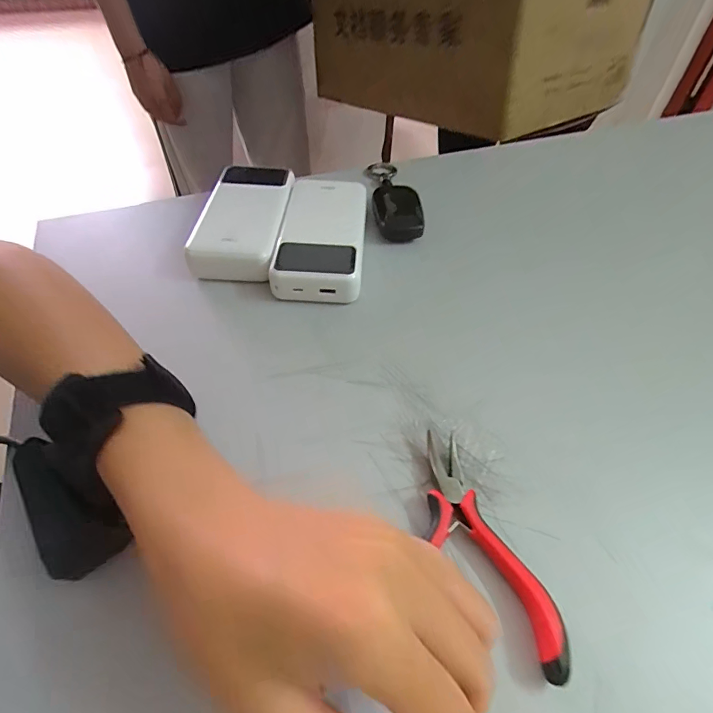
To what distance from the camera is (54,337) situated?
0.751 feet

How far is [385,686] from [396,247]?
1.125 feet

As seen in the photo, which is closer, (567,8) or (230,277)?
(230,277)

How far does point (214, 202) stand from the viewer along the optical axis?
37.3cm

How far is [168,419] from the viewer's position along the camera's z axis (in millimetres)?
191

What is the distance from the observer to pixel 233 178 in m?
0.390

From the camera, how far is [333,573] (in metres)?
0.135

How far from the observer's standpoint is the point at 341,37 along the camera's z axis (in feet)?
2.100

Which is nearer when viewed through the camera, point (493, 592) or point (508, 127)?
point (493, 592)

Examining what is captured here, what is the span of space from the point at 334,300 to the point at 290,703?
9.86 inches

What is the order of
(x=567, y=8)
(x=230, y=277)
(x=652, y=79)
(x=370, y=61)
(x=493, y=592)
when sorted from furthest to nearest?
1. (x=652, y=79)
2. (x=370, y=61)
3. (x=567, y=8)
4. (x=230, y=277)
5. (x=493, y=592)

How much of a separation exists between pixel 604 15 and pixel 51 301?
27.44 inches

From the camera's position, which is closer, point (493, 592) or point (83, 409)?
point (83, 409)

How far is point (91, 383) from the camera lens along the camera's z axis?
0.185 m

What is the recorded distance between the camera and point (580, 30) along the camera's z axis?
0.538 m

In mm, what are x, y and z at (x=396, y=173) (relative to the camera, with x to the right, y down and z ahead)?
(42, -195, 459)

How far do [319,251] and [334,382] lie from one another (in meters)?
0.115

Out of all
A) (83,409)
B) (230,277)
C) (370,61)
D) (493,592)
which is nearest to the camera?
(83,409)

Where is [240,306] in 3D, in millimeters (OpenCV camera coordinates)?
(-95, -41, 352)

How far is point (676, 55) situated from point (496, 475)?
197.3 cm

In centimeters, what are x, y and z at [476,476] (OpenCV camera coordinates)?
(6.8, 6.8, 24.5)

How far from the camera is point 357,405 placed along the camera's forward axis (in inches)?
10.65

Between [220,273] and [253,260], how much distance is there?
0.035m
